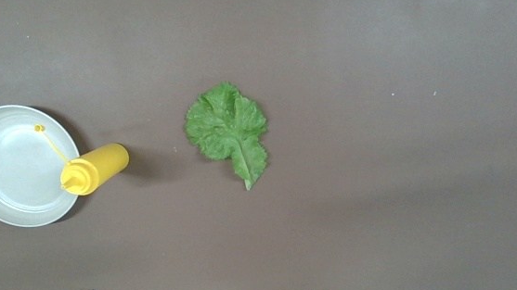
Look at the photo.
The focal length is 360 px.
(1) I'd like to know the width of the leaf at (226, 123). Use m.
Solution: 0.139 m
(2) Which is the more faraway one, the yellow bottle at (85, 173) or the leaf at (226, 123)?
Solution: The leaf
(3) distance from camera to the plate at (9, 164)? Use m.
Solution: 0.588 m
